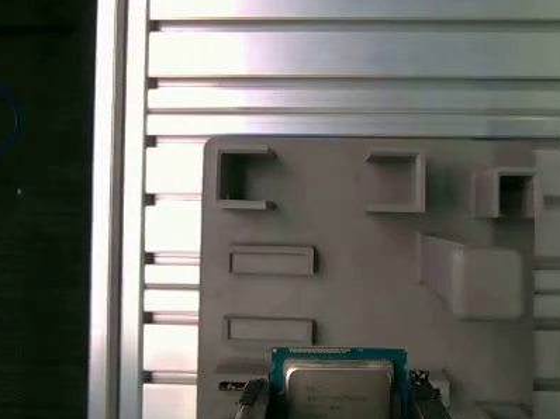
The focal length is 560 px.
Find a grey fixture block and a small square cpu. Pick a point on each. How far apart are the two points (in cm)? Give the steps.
Grey fixture block: at (477, 281), depth ~ 22.4 cm
Small square cpu: at (342, 395), depth ~ 14.8 cm
Offset across the image ~ 6.2 cm
Depth offset = 22.4 - 14.8 = 7.6 cm
Total distance = sqrt(offset across the image**2 + depth offset**2) = sqrt(6.2**2 + 7.6**2) = 9.8 cm
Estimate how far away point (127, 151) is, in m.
0.379
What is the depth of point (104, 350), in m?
0.374
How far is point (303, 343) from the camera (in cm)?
35.4
